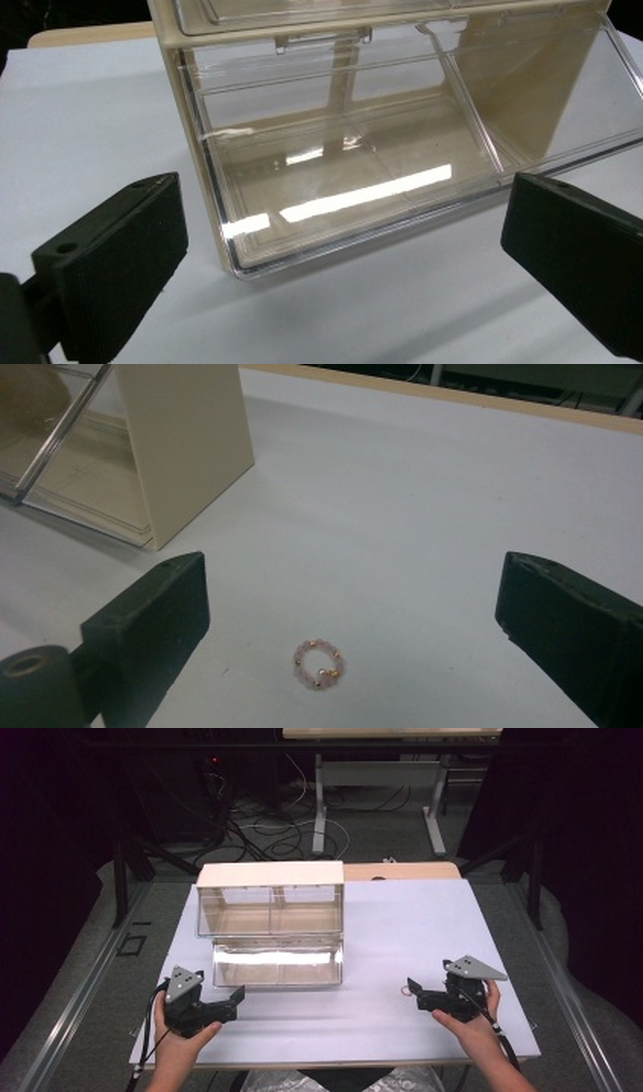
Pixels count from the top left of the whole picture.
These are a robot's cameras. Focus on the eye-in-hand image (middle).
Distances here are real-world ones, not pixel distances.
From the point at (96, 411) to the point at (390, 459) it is 339 mm.
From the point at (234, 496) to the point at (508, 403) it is 333 mm.
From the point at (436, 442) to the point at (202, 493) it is 225 mm.
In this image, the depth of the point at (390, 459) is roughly 306 mm.
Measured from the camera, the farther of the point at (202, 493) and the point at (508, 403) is the point at (508, 403).
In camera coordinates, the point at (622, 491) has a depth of 265 mm.
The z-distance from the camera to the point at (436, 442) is 323 mm.
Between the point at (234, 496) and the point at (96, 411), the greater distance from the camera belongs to the point at (96, 411).
